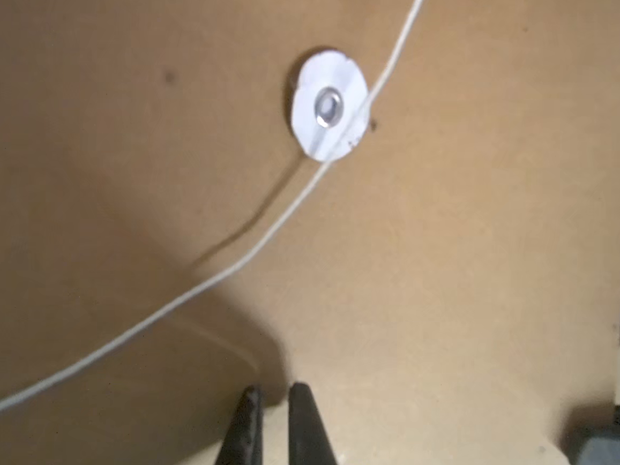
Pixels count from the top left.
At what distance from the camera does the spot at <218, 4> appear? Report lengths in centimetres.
7.0 centimetres
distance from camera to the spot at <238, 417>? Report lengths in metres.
0.083 metres
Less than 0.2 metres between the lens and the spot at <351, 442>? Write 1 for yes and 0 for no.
1
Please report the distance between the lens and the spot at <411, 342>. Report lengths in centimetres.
11.7 centimetres
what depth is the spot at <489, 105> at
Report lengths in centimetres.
11.4 centimetres
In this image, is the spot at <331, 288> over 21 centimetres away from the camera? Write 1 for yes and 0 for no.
0
